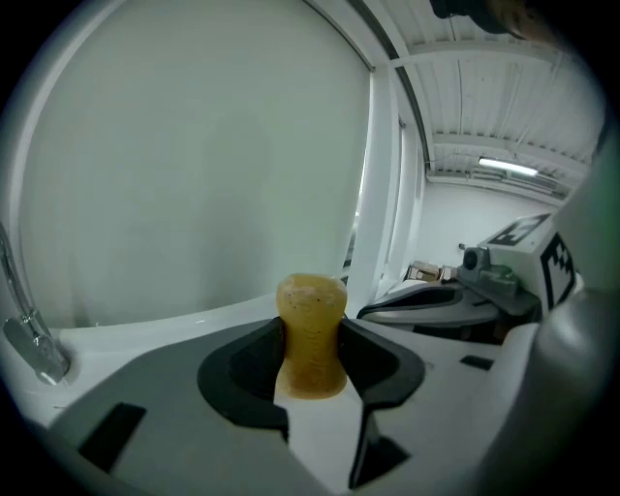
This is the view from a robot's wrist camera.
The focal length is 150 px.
[request] Need depth of the soap located at 311,329 from the camera. (in inches) Roughly is fine.
[reply] ~3 inches
[request] Give the 3D distance separating the spot at pixel 250,187 and the soap located at 311,329. (in inches) Roughly is fine.
[reply] ~19 inches
[request] Find the distance between the spot at pixel 240,149 and the camera. (in inches) Roughly is fine.
[reply] ~15 inches
[request] distance camera the spot at pixel 414,267
(in inches) Roughly is fine.
[reply] ~89 inches
